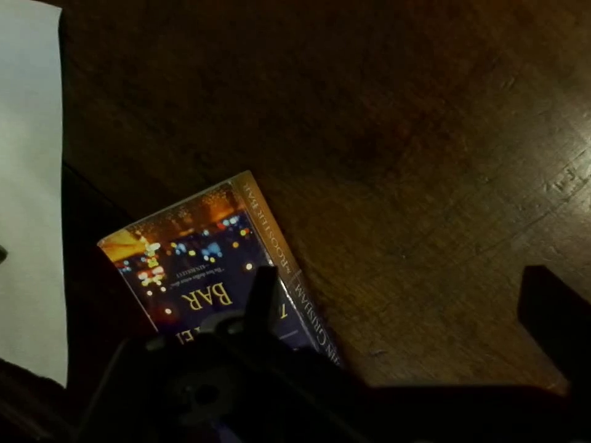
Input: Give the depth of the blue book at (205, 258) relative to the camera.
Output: Somewhere near 11.3 inches.
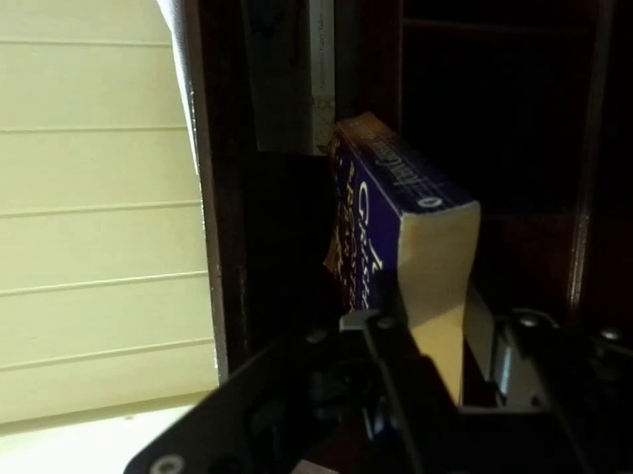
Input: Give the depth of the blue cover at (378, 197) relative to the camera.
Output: Somewhere near 7.2 inches.
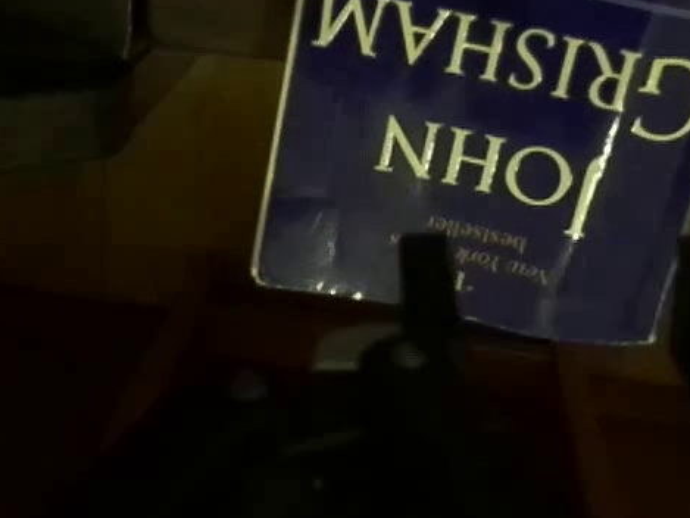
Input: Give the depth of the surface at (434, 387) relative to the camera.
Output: Somewhere near 4.8 inches.
